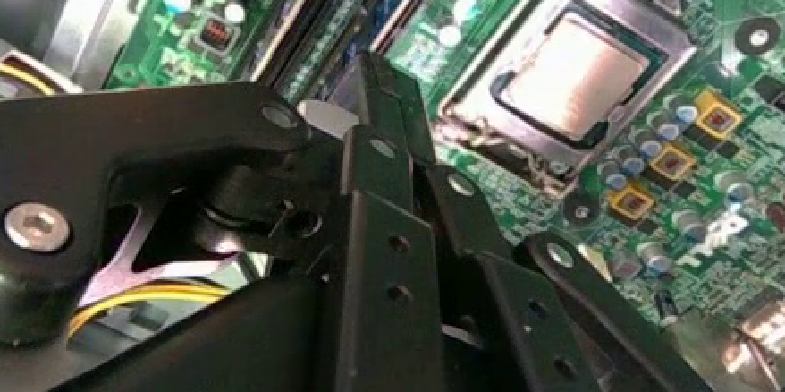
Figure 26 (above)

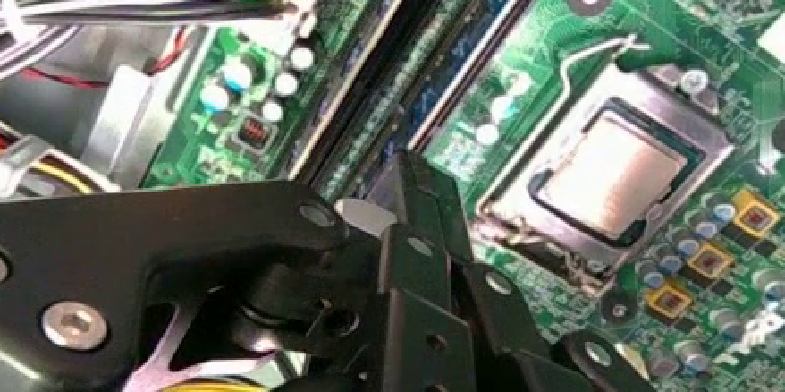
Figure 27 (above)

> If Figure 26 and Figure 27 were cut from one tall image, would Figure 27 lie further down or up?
up
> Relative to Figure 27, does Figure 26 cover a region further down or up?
down
